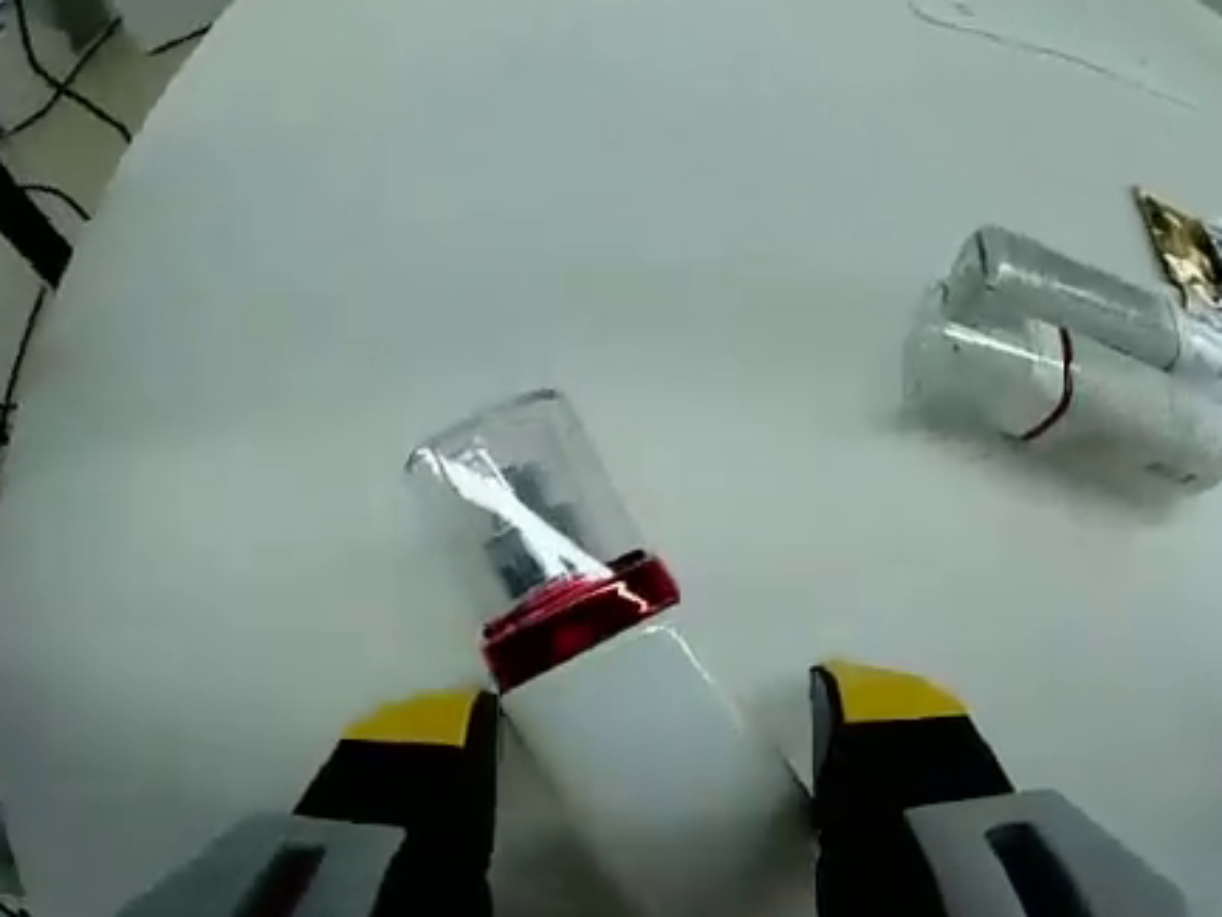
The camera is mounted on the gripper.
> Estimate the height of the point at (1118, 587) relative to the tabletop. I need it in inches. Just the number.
0.0
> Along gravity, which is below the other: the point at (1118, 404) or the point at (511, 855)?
point at (511, 855)
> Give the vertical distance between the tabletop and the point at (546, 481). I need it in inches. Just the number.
1.5
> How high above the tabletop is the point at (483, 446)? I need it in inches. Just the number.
1.5
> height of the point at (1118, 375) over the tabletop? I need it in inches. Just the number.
1.1
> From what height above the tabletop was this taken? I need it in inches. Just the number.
5.7
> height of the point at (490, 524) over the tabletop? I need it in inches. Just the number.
1.5
